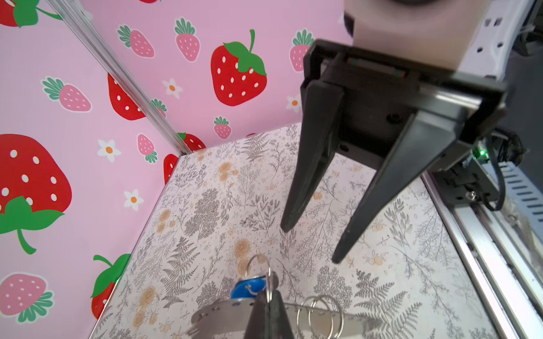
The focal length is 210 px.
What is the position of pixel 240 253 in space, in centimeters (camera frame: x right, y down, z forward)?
(-6.8, 17.0, 43.3)

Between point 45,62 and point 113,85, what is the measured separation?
0.511ft

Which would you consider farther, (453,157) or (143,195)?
(143,195)

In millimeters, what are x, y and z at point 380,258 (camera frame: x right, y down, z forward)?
(180, 138, 334)

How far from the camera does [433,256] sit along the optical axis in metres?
0.311

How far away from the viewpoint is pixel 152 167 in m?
0.716

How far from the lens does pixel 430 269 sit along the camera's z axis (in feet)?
0.987

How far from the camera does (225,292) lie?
0.388 m

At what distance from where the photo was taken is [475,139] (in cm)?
10.9

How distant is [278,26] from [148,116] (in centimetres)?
52.1

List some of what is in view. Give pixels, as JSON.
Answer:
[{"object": "keyring", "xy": [248, 289]}]

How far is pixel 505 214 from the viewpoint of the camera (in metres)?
0.310

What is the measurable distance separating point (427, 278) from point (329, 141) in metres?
0.302

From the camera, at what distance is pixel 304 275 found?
14.11 inches

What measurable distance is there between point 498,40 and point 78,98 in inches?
32.95

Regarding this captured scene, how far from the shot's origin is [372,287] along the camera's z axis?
0.311 metres

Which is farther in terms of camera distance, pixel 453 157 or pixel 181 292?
pixel 181 292

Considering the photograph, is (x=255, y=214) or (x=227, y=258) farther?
(x=255, y=214)
